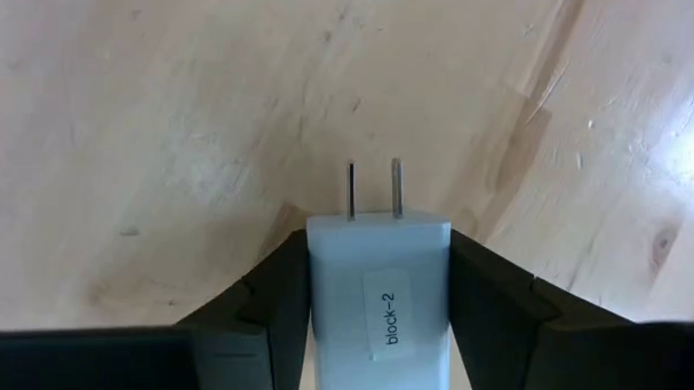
How far does the camera sit from the pale blue plug block at pixel x=379, y=285?
Answer: 9.1 centimeters, roughly.
I'm wondering how far the pale blue plug block at pixel x=379, y=285 is from point x=294, y=72.
Answer: 6.2 centimeters
is point x=294, y=72 further away than 5 centimeters from cam
Answer: yes
Give me the range from the camera to point x=10, y=46.
Answer: It's about 9.3 centimeters away.
camera to point x=579, y=182 distance pls
Answer: The depth is 12.0 centimeters.
